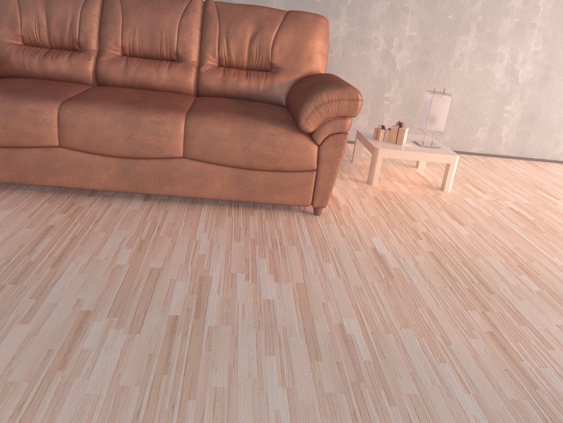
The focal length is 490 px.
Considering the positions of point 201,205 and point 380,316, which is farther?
point 201,205

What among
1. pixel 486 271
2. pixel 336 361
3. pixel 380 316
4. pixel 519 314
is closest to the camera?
pixel 336 361

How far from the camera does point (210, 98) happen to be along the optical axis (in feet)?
8.86

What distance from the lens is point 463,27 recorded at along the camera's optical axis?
12.6 feet

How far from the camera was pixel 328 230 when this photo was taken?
2.32 meters

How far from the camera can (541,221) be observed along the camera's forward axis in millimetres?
2798

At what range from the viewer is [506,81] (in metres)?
4.03

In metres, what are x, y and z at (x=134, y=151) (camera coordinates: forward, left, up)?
(2.24, 0.67, 0.28)

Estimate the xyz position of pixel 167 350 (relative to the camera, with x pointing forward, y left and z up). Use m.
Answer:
(1.38, 0.32, -0.39)

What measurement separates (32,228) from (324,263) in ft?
3.92

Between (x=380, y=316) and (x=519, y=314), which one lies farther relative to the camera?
(x=519, y=314)

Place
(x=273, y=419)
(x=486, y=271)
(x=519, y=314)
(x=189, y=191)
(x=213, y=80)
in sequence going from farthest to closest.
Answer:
(x=213, y=80)
(x=189, y=191)
(x=486, y=271)
(x=519, y=314)
(x=273, y=419)

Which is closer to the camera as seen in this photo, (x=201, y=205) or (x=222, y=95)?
(x=201, y=205)

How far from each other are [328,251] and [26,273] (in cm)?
116

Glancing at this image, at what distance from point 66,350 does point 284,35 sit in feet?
6.93

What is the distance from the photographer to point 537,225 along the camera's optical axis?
272 centimetres

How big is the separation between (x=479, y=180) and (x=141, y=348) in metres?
2.84

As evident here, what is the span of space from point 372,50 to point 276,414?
3275 mm

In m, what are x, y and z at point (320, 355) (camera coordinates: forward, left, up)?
(1.43, -0.11, -0.42)

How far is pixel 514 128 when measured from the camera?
4187 mm

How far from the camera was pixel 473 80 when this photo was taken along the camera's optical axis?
401cm

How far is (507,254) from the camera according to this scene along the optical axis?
2293 millimetres

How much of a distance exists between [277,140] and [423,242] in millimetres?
840
